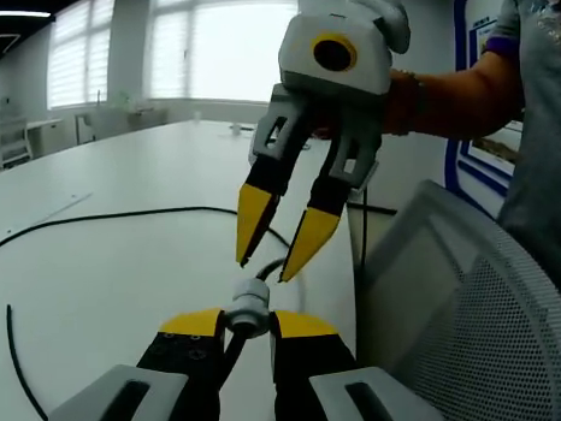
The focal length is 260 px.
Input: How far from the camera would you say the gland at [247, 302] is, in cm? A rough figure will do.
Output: 11 cm.
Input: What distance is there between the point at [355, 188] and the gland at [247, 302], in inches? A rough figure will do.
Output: 4 in.
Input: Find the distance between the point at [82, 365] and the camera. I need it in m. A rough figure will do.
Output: 0.15 m.
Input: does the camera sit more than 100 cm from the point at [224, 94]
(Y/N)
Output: Y.
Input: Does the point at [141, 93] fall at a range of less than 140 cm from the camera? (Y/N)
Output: N.
